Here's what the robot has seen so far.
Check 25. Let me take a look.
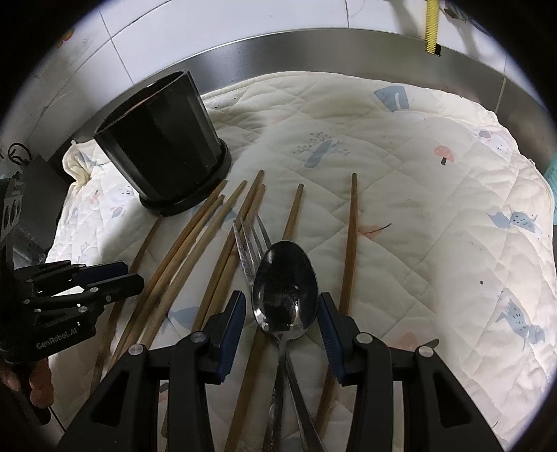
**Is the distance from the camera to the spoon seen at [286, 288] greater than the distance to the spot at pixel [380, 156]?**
Nope.

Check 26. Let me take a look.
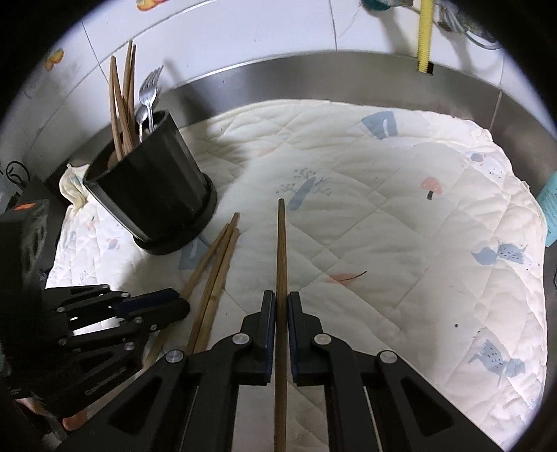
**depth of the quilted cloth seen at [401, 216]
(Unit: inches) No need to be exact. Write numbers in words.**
Seven inches.

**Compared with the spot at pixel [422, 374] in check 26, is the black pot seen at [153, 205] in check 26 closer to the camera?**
Nope.

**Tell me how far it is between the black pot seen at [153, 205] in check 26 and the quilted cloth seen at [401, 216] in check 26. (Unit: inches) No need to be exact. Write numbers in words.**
Nine inches.

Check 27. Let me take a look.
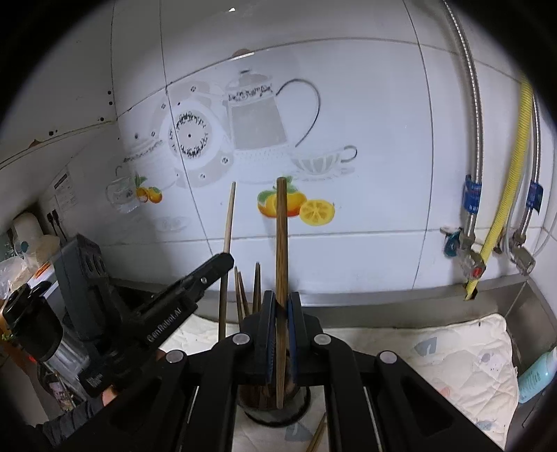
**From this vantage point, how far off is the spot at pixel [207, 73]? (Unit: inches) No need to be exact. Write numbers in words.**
Eight inches.

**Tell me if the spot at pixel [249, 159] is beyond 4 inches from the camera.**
Yep.

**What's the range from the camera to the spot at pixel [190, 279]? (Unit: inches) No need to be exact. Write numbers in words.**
Seven inches.

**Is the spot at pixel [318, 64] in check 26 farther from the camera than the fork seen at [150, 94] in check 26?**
Yep.

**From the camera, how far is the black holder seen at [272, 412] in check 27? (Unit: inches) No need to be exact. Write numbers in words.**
Eight inches.

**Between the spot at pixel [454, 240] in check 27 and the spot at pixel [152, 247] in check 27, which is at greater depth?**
The spot at pixel [152, 247] in check 27.

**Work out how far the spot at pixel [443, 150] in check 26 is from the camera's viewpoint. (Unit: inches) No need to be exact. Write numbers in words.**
Eight inches.

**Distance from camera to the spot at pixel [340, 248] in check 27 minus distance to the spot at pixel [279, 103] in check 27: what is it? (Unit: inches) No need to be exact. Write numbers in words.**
Three inches.

